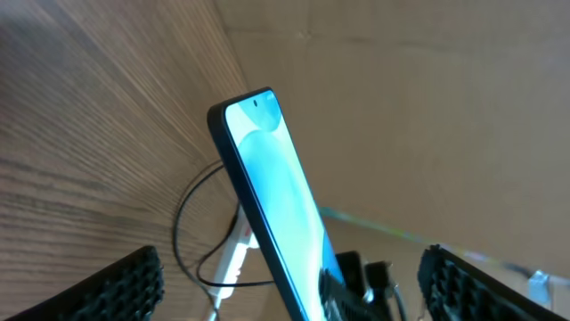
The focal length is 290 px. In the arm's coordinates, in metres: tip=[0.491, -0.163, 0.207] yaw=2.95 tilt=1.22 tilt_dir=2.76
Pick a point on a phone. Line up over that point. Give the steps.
Phone: pixel (246, 121)
Going straight down, the gripper lands: left of the picture
Error right in the picture ≈ 0.042 m
Error up in the picture ≈ 0.025 m
Picture right, in the arm's axes = (cos(yaw), sin(yaw)) = (cos(2.95), sin(2.95)) = (-0.982, 0.190)
Picture up, in the arm's axes = (-sin(yaw), cos(yaw)) = (-0.190, -0.982)
Move = error right × picture right + error up × picture up = 0.042 × (-0.982, 0.190) + 0.025 × (-0.190, -0.982) = (-0.046, -0.017) m
Target = tip + move = (0.491, -0.163) + (-0.046, -0.017) = (0.445, -0.180) m
Distance to move = √((-0.046)² + (-0.017)²) = 0.049 m
Lined up before the move (within 0.02 m)? 0.049 ≥ 0.02, so no
